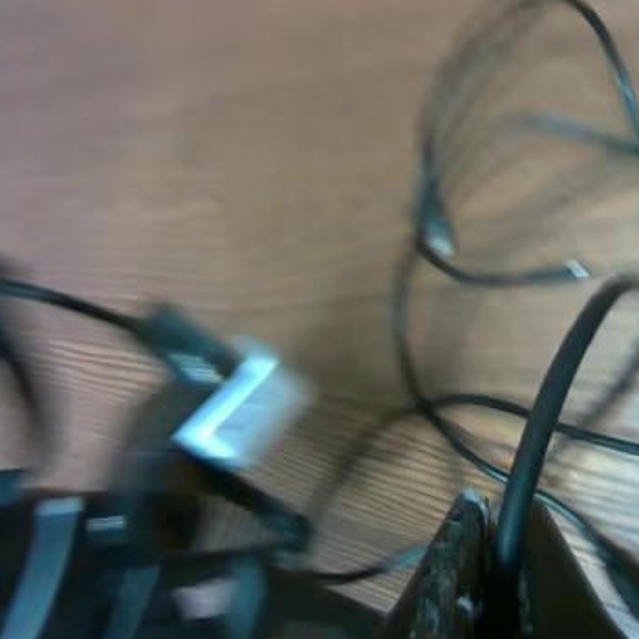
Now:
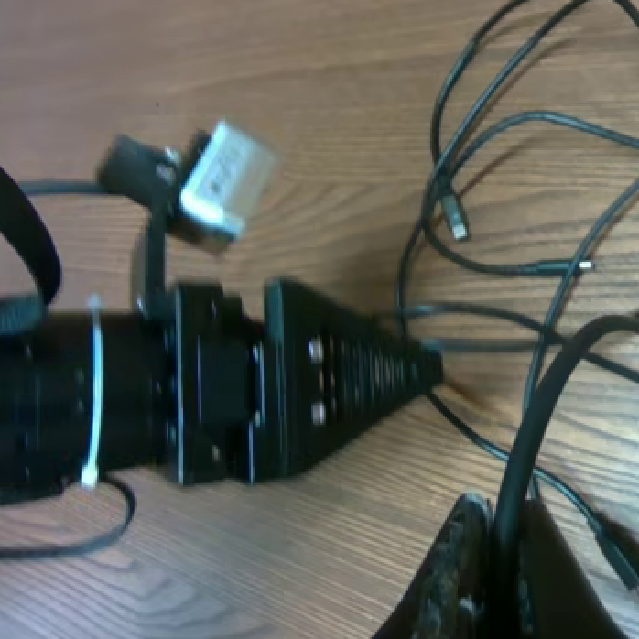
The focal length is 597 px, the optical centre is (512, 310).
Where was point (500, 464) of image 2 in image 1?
[500, 483]
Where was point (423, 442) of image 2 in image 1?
[421, 465]
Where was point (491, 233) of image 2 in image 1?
[484, 245]
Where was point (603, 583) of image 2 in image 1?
[614, 614]
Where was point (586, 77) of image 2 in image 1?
[580, 80]
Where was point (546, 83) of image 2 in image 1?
[538, 87]
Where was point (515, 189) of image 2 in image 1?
[509, 198]
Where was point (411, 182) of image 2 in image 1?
[401, 194]
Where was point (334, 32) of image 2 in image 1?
[319, 43]
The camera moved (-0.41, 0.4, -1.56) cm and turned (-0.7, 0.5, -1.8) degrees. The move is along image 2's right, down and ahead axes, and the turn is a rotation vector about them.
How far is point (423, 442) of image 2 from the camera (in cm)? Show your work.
Same point in image 1: (421, 465)
Lens distortion: small
Corrected for the turn = (421, 465) rotated by (0.7, -0.5, 1.8) degrees = (411, 454)
Parallax in x = 411 - 423 = -12 px
Pixels from centre = 411 - 512 = -101 px
Depth = (focal length * move right - pixels from centre * move ahead) / parallax = (597 * (-0.41) - (-101) * (-1.56)) / (-12) = (-244.77 - 157.56) / (-12) = -402.33 / (-12) = 33.5 cm
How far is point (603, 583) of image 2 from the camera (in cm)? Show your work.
Same point in image 1: (614, 614)
Lens distortion: small
Corrected for the turn = (614, 614) rotated by (0.7, -0.5, 1.8) degrees = (599, 607)
Parallax in y = 607 - 583 = 24 px
Pixels from centre = 607 - 310 = 297 px
Depth = (focal length * move down - pixels from centre * move ahead) / parallax = (597 * 0.4 - 297 * (-1.56)) / 24 = (238.8 - (-463.32)) / 24 = 702.12 / 24 = 29.3 cm
